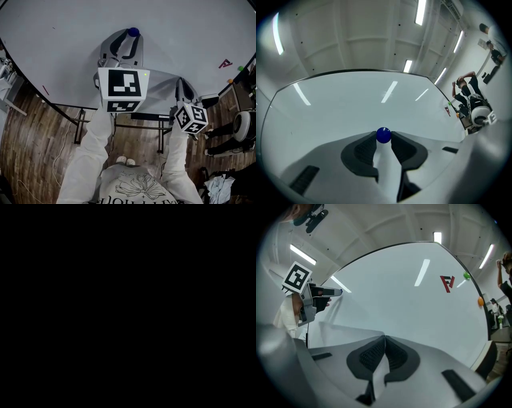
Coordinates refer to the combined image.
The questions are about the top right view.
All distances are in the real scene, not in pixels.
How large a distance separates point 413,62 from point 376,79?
328.0 centimetres

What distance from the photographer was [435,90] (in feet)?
1.15

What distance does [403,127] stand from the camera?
13.9 centimetres

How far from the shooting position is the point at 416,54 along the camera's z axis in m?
2.15

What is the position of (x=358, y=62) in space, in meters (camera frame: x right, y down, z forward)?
(-0.992, -1.511, 1.958)

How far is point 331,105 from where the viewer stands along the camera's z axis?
0.428ft

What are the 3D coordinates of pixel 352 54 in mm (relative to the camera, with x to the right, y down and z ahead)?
(-1125, -1661, 1655)

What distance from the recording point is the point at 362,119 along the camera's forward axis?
0.433 ft

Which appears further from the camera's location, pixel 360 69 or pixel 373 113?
pixel 360 69

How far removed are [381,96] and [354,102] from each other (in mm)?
82

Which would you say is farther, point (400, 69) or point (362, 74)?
point (400, 69)

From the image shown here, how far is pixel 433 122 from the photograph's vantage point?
0.564 feet

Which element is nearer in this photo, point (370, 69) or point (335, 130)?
point (335, 130)

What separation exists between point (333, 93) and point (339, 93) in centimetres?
2.0

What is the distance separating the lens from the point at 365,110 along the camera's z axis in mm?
149

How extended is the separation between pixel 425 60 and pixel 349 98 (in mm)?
3726

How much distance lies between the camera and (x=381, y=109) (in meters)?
0.16
